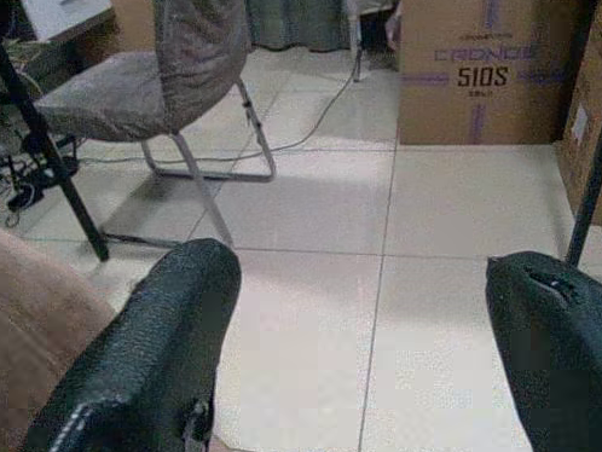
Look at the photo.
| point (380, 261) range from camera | 1.222 metres |
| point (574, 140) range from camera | 1.307 metres |
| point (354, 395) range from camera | 0.940 metres |
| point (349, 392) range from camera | 0.946 metres |
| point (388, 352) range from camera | 1.006 metres |
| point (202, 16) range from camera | 1.043 metres |
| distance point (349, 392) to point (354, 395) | 0.012 metres |
